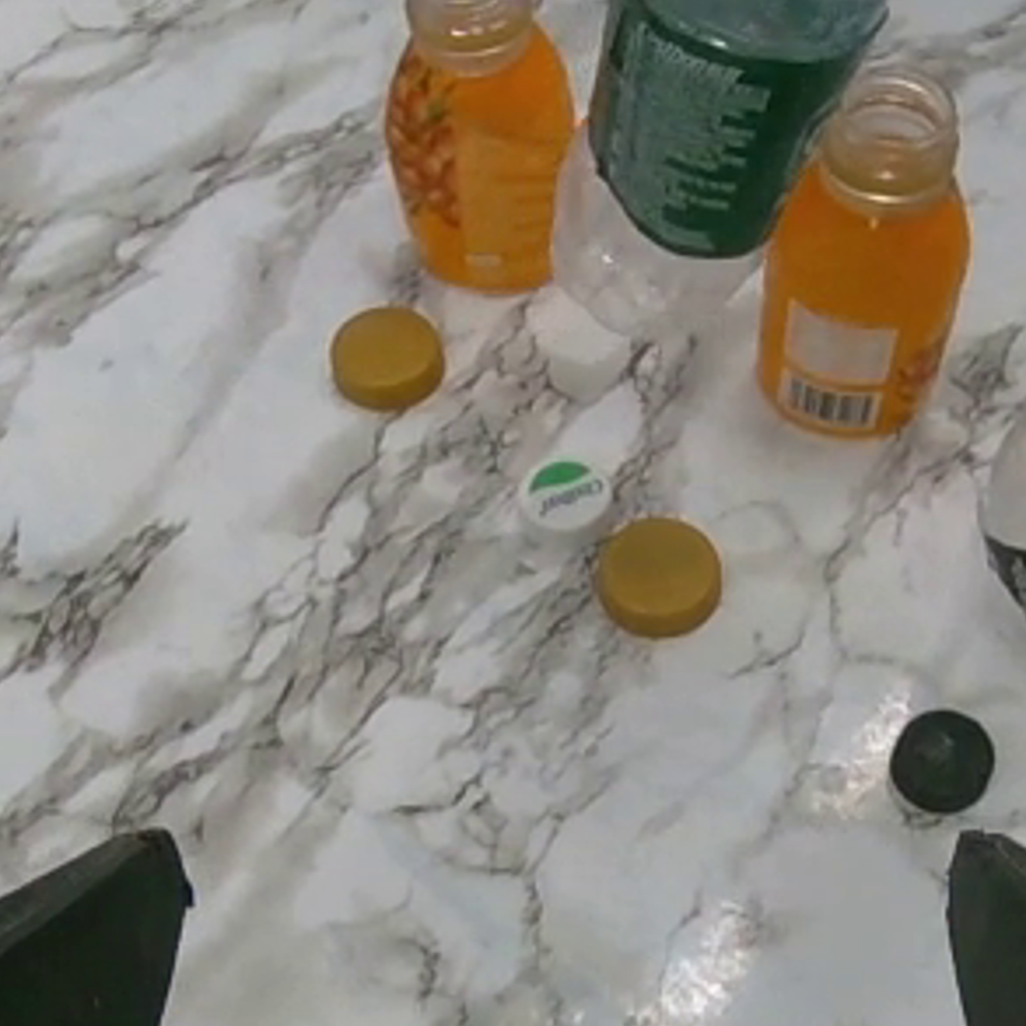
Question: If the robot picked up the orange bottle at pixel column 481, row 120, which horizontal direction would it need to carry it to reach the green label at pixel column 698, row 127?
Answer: Right.

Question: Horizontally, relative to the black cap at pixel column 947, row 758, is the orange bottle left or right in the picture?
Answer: Left.

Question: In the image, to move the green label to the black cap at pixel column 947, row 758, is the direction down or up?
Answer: Down.

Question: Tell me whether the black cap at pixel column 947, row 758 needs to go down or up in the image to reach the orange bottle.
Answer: Up.

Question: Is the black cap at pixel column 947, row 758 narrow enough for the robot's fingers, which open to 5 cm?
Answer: Yes.

